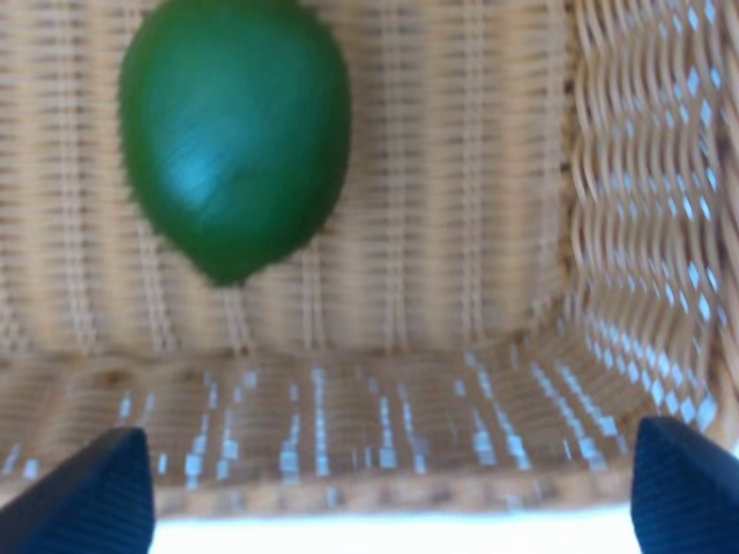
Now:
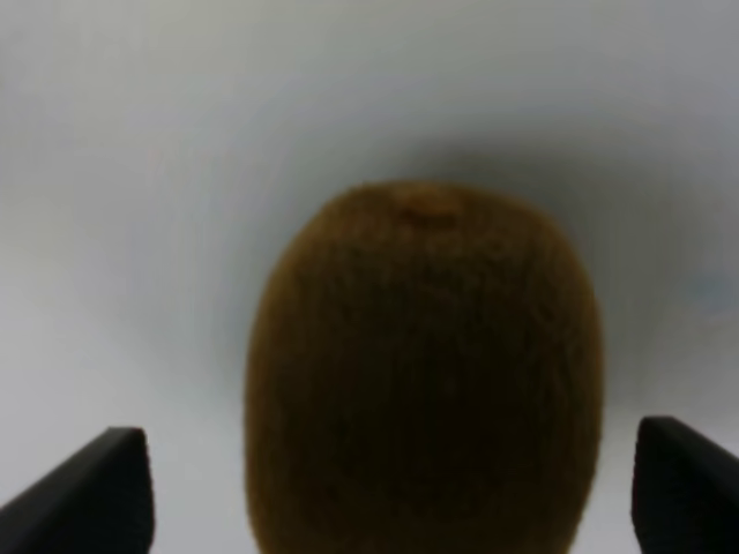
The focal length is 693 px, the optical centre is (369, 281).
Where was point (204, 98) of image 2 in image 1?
out of view
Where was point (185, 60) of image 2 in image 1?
out of view
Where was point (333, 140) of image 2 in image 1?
out of view
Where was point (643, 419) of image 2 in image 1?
on the gripper
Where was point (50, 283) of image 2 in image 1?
out of view
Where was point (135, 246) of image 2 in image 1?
out of view
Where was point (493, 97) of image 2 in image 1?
out of view
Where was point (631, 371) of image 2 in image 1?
out of view
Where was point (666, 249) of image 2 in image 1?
out of view
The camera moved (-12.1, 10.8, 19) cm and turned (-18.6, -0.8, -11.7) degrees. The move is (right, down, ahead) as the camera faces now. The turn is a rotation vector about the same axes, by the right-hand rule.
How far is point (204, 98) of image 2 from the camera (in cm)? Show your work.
Match in image 1: out of view, so can't triangulate
Estimated depth ≈ 12.2 cm
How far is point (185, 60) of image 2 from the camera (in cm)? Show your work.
Match in image 1: out of view, so can't triangulate
Estimated depth ≈ 12.0 cm
